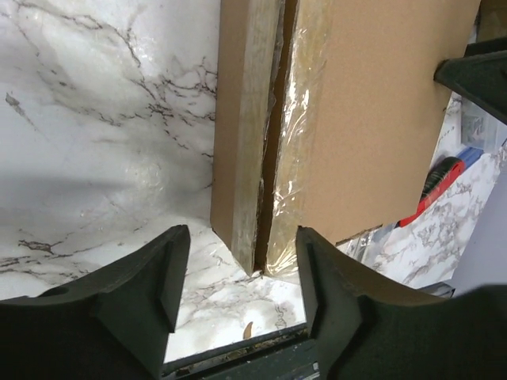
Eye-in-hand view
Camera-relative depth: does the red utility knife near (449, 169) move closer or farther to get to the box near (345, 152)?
closer
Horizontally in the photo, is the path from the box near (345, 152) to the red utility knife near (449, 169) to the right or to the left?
right
